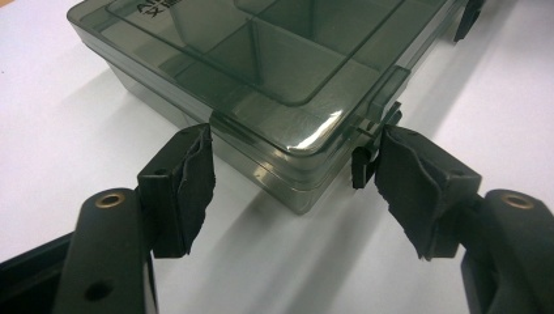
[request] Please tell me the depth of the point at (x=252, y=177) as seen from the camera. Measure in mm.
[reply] 120
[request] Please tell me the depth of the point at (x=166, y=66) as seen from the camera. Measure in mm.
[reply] 106
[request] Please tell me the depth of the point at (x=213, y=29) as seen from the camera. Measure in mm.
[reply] 118
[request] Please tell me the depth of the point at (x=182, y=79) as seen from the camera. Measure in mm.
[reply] 102
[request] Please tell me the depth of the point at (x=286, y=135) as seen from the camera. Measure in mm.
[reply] 84
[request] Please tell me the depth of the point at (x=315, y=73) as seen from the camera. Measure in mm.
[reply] 99
